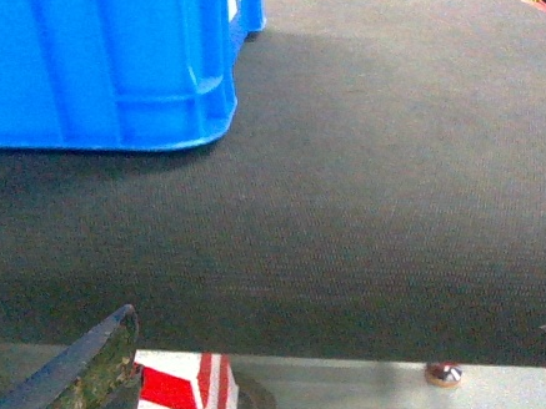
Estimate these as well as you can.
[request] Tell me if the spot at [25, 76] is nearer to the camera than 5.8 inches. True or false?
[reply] False
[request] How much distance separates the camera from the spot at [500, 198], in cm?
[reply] 23.3 centimeters
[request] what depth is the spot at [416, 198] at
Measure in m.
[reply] 0.233 meters
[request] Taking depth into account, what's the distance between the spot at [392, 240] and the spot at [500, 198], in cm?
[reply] 6.2 centimeters
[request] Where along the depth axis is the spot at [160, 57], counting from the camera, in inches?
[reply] 8.6 inches
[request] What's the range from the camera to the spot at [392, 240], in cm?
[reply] 21.4 centimeters
